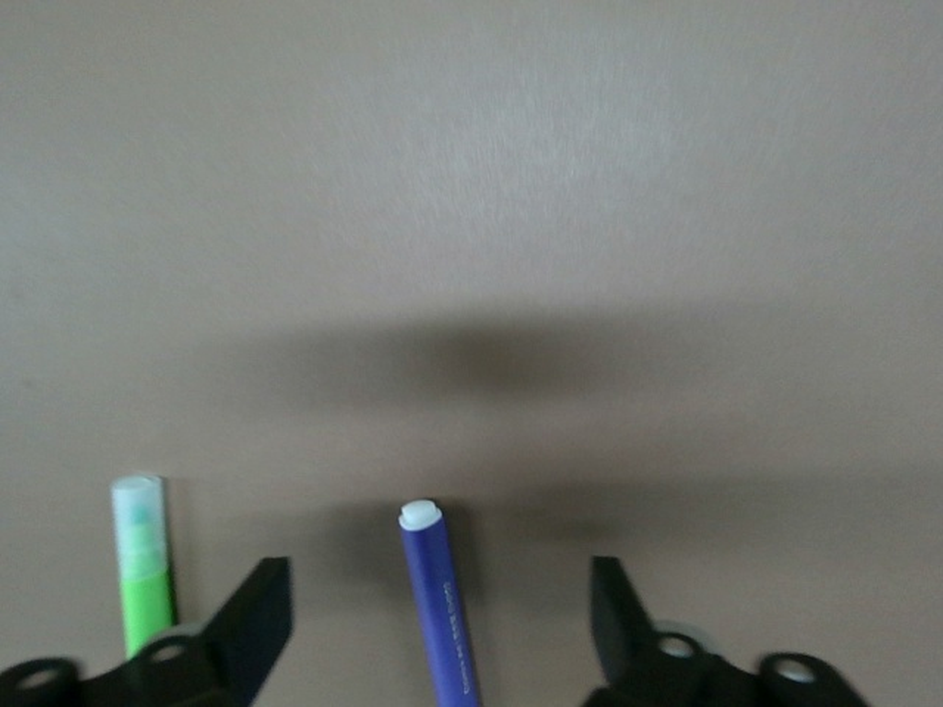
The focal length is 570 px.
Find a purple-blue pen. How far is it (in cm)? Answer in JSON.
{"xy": [441, 604], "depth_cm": 19.9}
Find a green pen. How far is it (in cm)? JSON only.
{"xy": [145, 560], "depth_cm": 20.8}
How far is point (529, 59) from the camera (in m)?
0.177
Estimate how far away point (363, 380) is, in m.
0.198
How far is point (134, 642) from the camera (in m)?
0.210
